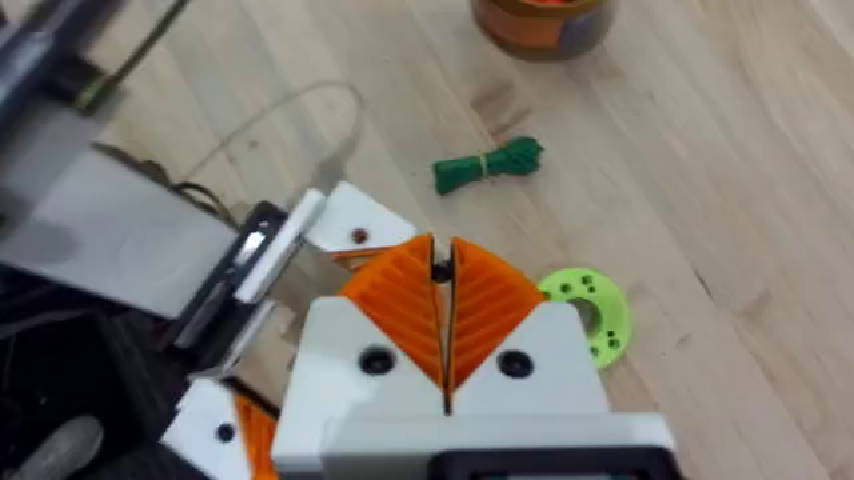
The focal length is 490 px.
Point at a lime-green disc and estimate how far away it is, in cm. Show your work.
Position in the image: (582, 287)
Endpoints: (565, 269), (625, 350)
Size in the image = √((625 - 565)² + (350 - 269)²) = 101 px
True size ≈ 8.3 cm
Depth = focal length × true size / size in the image = 490 × 8.3 / 101 = 40.3 cm
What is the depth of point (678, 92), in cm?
45.1
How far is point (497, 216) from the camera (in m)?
0.448
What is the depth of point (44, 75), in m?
0.163
